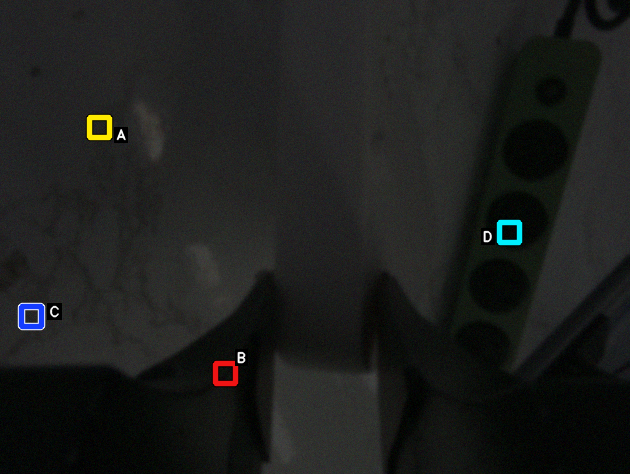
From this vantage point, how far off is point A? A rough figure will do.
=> approximately 16 centimeters
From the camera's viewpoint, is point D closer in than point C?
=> no
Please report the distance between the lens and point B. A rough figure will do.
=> approximately 7 centimeters
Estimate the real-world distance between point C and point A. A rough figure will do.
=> approximately 7 centimeters
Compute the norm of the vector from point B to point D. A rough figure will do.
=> approximately 25 centimeters
